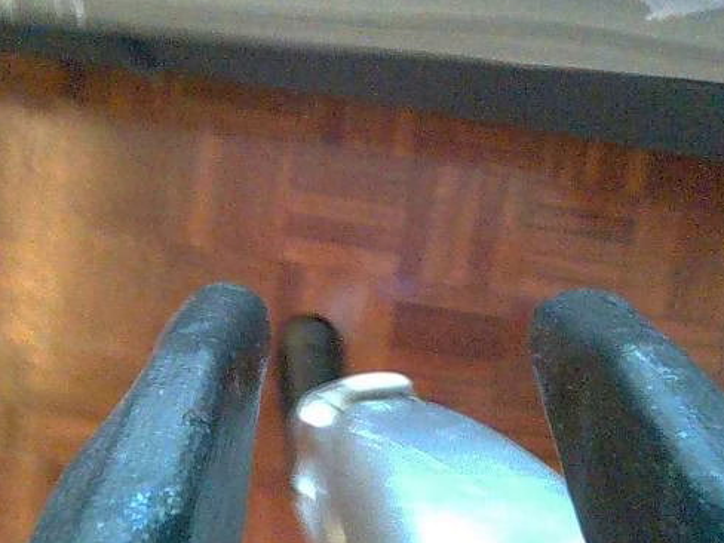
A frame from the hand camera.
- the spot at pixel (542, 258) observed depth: 685 millimeters
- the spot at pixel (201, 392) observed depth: 66 millimeters
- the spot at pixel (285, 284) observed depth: 657 millimeters
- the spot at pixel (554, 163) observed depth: 675 millimeters
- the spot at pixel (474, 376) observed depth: 683 millimeters
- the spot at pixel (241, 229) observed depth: 653 millimeters
